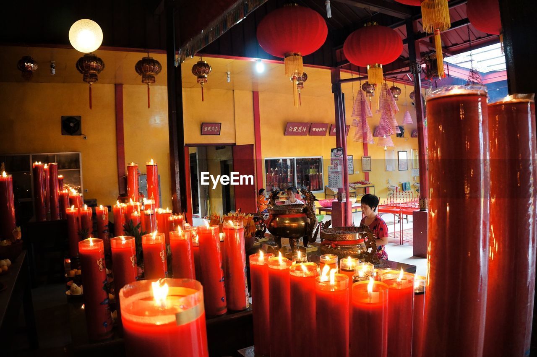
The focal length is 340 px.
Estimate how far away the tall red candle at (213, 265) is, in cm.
112.7
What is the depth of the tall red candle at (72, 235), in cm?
214.8
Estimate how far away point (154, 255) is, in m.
1.109
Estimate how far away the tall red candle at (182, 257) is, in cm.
111.4
